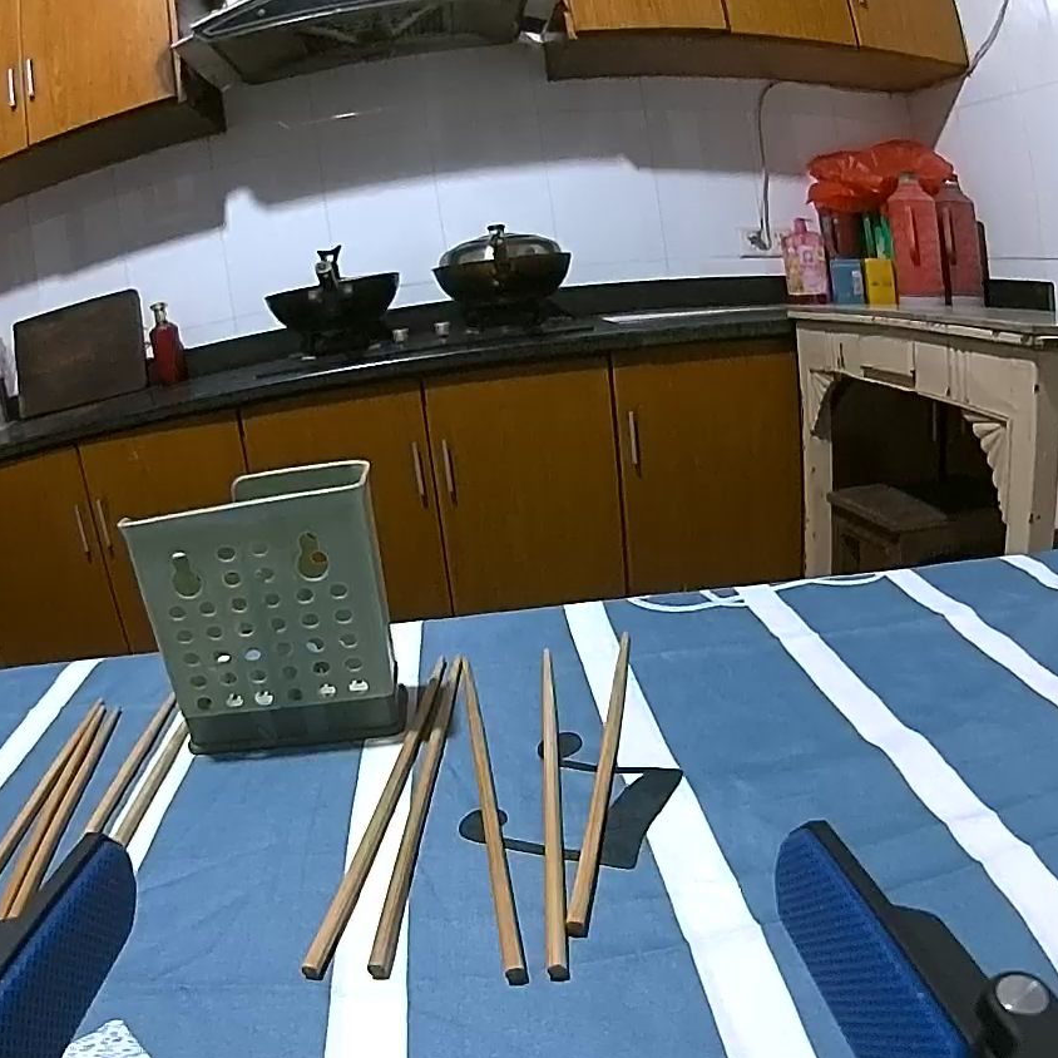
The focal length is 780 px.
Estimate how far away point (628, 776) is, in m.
0.36
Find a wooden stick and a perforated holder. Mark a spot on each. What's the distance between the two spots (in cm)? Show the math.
Wooden stick: pixel (616, 707), depth ≈ 42.2 cm
Perforated holder: pixel (267, 599), depth ≈ 39.7 cm
Offset in the image plane ≈ 19.6 cm
Depth offset = 42.2 - 39.7 = 2.5 cm
Straight-line distance = sqrt(offset in the image plane^2 + depth offset^2) = sqrt(19.6^2 + 2.5^2) = 19.8 cm
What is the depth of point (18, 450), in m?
1.51
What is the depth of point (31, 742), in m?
0.47
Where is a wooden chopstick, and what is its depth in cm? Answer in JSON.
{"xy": [475, 730], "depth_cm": 41.7}
